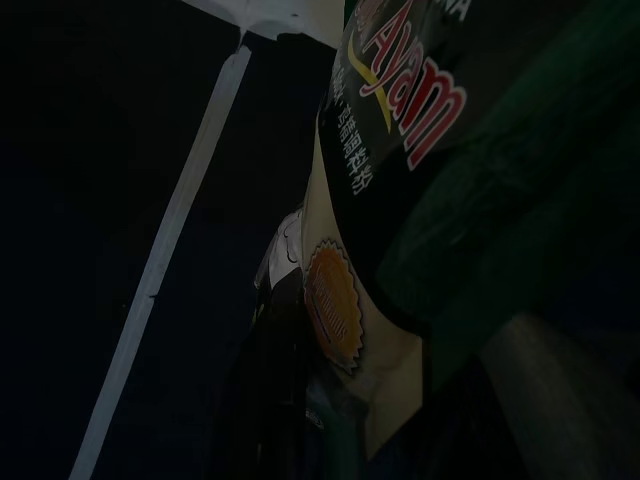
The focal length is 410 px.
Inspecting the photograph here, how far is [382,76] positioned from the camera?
0.269 ft

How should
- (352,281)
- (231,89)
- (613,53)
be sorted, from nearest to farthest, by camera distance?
(613,53) < (352,281) < (231,89)

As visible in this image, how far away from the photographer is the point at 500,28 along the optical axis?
63 millimetres

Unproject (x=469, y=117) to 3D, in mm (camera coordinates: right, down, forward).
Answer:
(23, -20, 65)

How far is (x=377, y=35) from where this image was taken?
0.291ft

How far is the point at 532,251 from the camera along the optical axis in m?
0.06

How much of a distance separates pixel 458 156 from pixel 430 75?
0.02m

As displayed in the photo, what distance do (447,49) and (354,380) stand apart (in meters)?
0.06

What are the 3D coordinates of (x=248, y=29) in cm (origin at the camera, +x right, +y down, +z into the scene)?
(-10.8, -29.7, 57.1)

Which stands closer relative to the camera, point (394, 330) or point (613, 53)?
point (613, 53)

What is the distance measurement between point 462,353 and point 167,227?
55.7 cm

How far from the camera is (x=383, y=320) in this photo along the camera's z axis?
78 mm

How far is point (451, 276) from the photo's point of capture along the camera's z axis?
71 mm

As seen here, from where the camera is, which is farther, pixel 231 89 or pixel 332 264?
pixel 231 89

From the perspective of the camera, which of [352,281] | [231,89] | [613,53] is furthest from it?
[231,89]

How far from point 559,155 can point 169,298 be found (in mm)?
587

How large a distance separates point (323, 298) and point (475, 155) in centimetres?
3.7

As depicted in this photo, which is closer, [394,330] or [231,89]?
[394,330]

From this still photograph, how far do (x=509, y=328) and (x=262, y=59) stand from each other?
591 millimetres

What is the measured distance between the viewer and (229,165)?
1.896 ft

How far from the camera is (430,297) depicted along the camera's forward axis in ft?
0.24

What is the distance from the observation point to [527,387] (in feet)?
0.21

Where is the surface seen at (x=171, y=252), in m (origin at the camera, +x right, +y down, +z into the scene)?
(-0.217, 0.019, 0.574)
